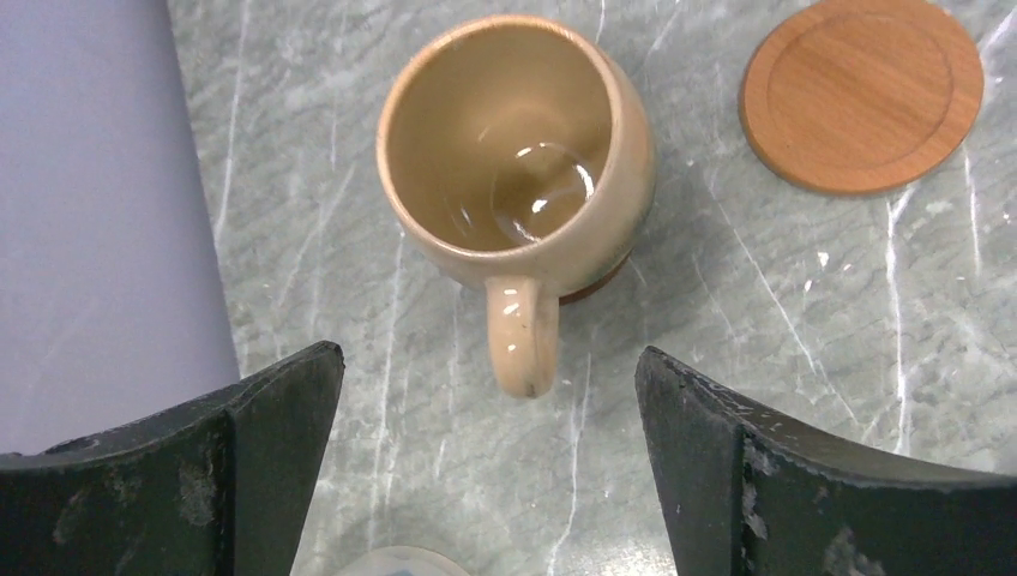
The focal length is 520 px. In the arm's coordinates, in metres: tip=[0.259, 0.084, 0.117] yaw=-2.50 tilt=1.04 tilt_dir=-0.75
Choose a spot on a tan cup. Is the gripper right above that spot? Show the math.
Tan cup: at (516, 144)
Where the gripper would land: (513, 353)
Gap right in the image ≈ -0.017 m
Gap up in the image ≈ 0.100 m
Image right, in the arm's axes = (cos(yaw), sin(yaw)) = (cos(-2.50), sin(-2.50)) = (-0.801, -0.598)
Image up, in the arm's axes = (-sin(yaw), cos(yaw)) = (0.598, -0.801)
Move = gap right × image right + gap up × image up = -0.017 × (-0.801, -0.598) + 0.100 × (0.598, -0.801) = (0.073, -0.070) m
New position = tip + move = (0.259, 0.084) + (0.073, -0.070) = (0.332, 0.014) m
Length of the move = √(0.073² + (-0.070)²) = 0.101 m
Lined up (within 0.02 m)? 0.101 ≥ 0.02, so no
